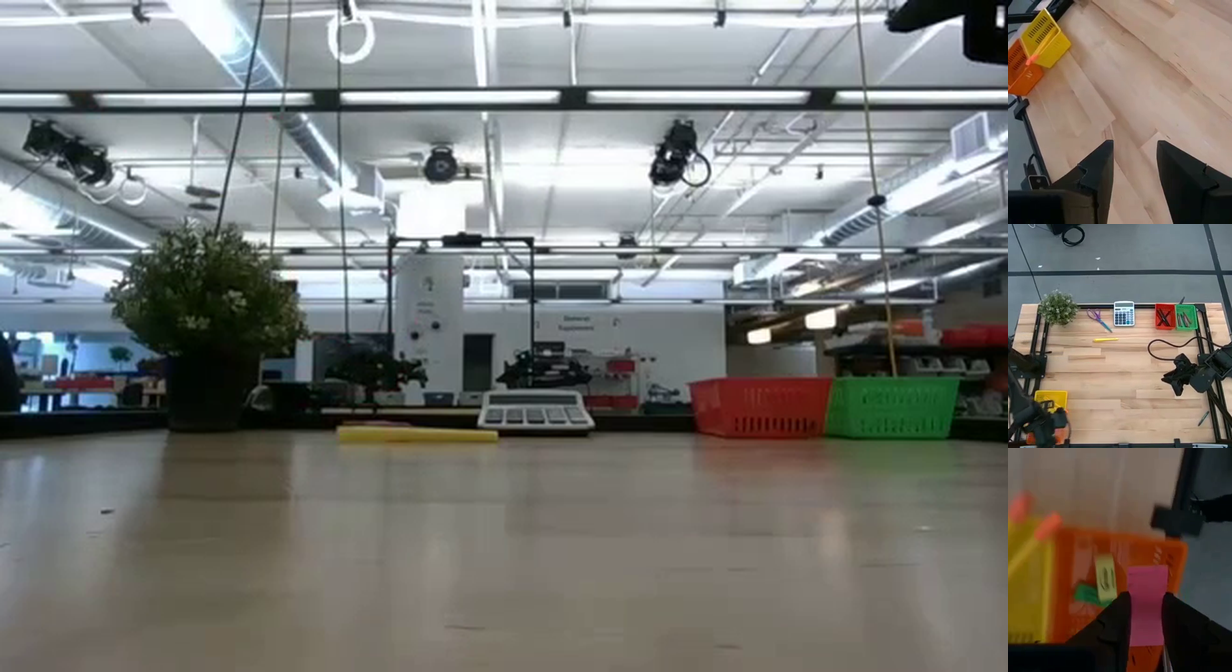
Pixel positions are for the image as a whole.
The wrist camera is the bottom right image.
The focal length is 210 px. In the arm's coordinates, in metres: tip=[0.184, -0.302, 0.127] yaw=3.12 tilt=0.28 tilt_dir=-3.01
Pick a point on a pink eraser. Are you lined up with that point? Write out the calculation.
Pink eraser: at (1146, 602)
Where the gripper would land: (1148, 603)
Gap right in the picture: about -0.002 m
Gap up in the picture: about 0.002 m
Picture right, in the arm's axes = (cos(yaw), sin(yaw)) = (cos(3.12), sin(3.12)) = (-1.000, 0.022)
Picture up, in the arm's axes = (-sin(yaw), cos(yaw)) = (-0.022, -1.000)
Move = gap right * picture right + gap up * picture up = -0.002 * (-1.000, 0.022) + 0.002 * (-0.022, -1.000) = (0.002, -0.002) m
Goal = tip + move = (0.184, -0.302) + (0.002, -0.002) = (0.186, -0.304) m
Distance to move = sqrt(0.002^2 + (-0.002)^2) = 0.003 m
Lined up (within 0.02 m)? 0.003 < 0.02, so yes
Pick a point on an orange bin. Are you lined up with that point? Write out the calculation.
Orange bin: at (1143, 559)
Where the gripper would land: (1148, 603)
Gap right in the picture: about 0.044 m (as if seen from straight overhead; perspective puts the point's pixel left of the landing spot)
Gap up in the picture: about -0.015 m (as if seen from straight overhead; perspective puts the point's pixel above the landing spot)
Picture right, in the arm's axes = (cos(yaw), sin(yaw)) = (cos(3.12), sin(3.12)) = (-1.000, 0.022)
Picture up, in the arm's axes = (-sin(yaw), cos(yaw)) = (-0.022, -1.000)
Move = gap right * picture right + gap up * picture up = 0.044 * (-1.000, 0.022) + (-0.015) * (-0.022, -1.000) = (-0.044, 0.016) m
Goal = tip + move = (0.184, -0.302) + (-0.044, 0.016) = (0.140, -0.286) m
Distance to move = sqrt((-0.044)^2 + 0.016^2) = 0.047 m
Lined up (within 0.02 m)? 0.047 >= 0.02, so no
